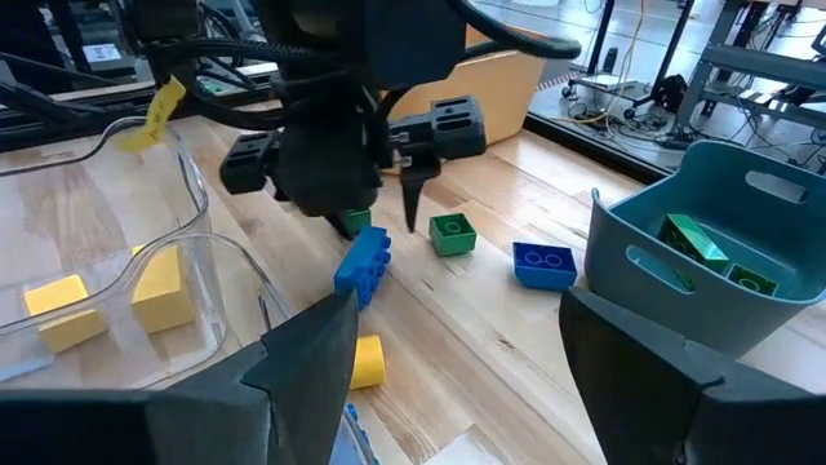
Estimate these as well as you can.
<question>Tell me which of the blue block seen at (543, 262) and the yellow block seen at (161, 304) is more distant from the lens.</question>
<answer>blue block</answer>
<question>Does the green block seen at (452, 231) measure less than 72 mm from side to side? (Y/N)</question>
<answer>Y</answer>
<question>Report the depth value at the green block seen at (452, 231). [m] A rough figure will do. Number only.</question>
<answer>0.35</answer>
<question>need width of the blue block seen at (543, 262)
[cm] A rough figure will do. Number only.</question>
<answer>5</answer>
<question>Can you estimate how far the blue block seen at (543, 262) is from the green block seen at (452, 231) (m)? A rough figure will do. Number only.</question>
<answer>0.08</answer>
